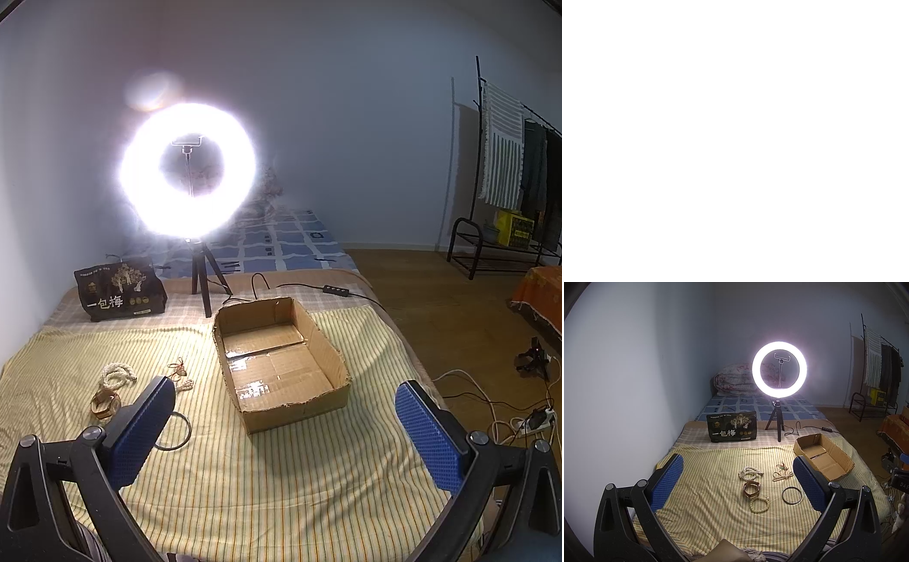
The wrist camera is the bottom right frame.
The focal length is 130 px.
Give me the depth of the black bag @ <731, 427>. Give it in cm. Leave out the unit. 64.3
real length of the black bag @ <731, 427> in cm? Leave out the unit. 24.1
